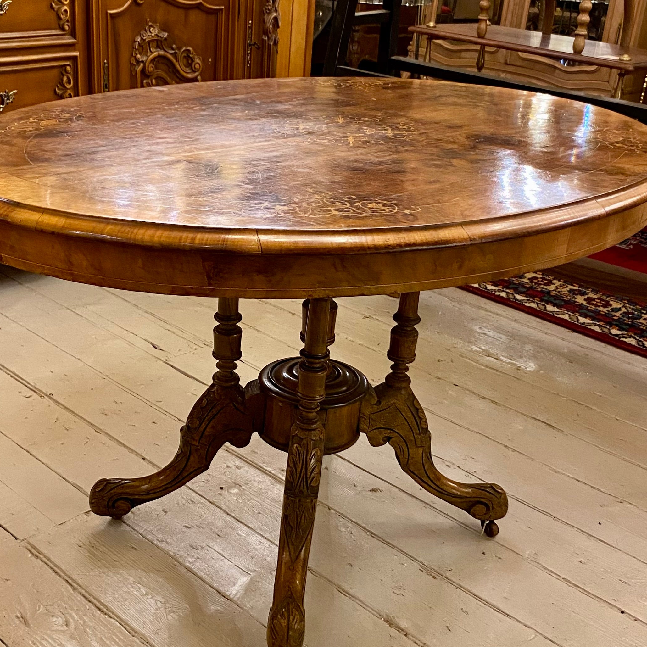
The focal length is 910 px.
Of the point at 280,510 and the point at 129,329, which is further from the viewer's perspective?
the point at 129,329

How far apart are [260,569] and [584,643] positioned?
556 millimetres

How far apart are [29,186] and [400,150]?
57 centimetres

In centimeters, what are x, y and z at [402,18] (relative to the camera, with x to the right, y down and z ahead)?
(51, -196, 588)

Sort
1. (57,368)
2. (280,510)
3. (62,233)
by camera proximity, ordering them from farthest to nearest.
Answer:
(57,368), (280,510), (62,233)

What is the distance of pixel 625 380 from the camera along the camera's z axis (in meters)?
2.42

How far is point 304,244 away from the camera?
0.97 meters

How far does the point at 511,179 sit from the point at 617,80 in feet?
10.0

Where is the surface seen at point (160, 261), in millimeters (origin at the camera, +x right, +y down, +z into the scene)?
(-174, -66, 967)

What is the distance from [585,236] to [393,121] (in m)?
0.53

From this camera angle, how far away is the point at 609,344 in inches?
104

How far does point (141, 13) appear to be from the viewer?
275 centimetres

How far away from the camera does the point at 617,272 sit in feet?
8.87

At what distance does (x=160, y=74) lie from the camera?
9.41 ft

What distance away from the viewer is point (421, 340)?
256cm

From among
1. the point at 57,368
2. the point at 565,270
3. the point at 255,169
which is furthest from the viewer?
the point at 565,270

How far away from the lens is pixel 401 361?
1631mm

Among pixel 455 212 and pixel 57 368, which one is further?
pixel 57 368

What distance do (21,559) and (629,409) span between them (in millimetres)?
1479

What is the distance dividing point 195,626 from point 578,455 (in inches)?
39.3

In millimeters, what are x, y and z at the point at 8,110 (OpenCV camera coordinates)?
(-882, -595, 2529)

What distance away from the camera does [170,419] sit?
2.05 metres

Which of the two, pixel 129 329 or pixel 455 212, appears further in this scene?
pixel 129 329
